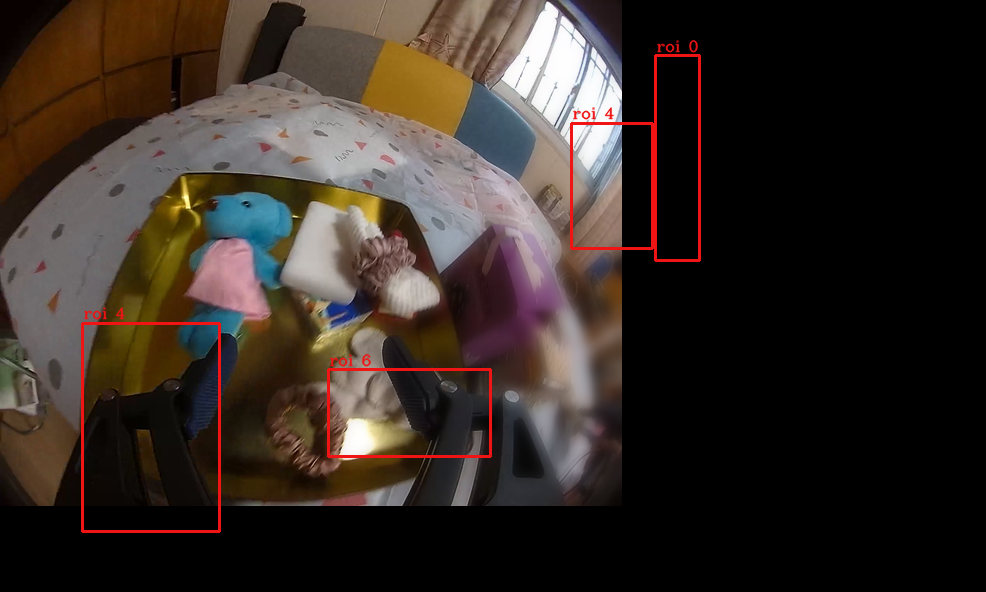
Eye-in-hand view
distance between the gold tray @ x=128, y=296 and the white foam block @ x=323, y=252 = 0.17 m
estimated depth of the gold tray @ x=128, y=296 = 0.16 m
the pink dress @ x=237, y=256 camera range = 0.18 m
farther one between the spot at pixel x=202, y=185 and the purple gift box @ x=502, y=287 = The spot at pixel x=202, y=185
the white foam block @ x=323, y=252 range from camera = 0.19 m
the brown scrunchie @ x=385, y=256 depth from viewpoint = 0.16 m
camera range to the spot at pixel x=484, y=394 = 0.17 m
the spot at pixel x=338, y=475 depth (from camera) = 0.13 m
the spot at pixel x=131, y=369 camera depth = 0.14 m
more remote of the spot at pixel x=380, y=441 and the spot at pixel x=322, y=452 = The spot at pixel x=380, y=441
